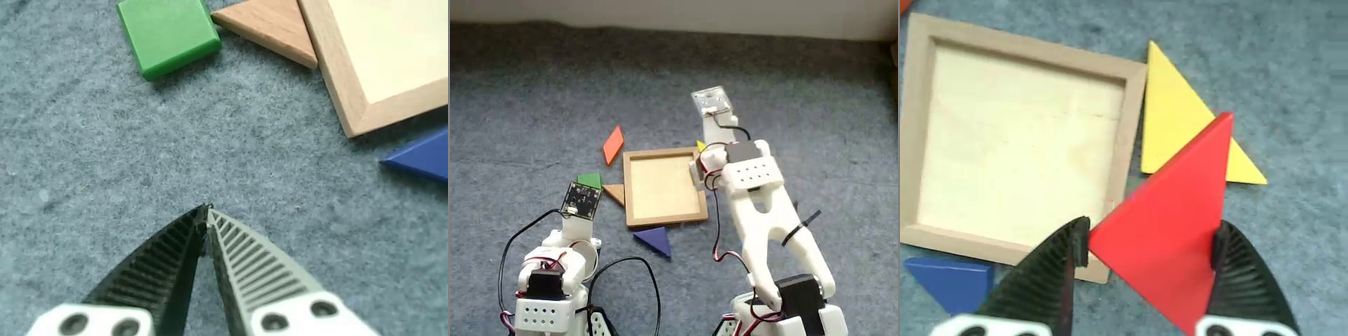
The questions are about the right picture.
Q1. Compute the depth of the yellow triangle at (1169, 126) in camera coordinates. Give it in cm. Digits only.
A1. 16.7

Q2. How far is the point at (985, 82) from me, looking through this camera in cm? Digits only.
A2. 17.0

Q3. For the point at (1271, 83) and the red triangle at (1173, 232), how much farther from the camera is the first in cm? Digits only.
A3. 5.7

Q4. What's the length of the vector from the red triangle at (1173, 232) to the yellow triangle at (1169, 126) in cm? Digits only.
A4. 6.8

Q5. Camera-to-tray at (1131, 134) range in cm? Digits only.
A5. 16.7

Q6. What's the distance to the point at (947, 128) from the camera position in cm? Digits only.
A6. 17.1

Q7. Let me know the depth of the point at (1162, 33). Give it in cm. Digits only.
A7. 17.1

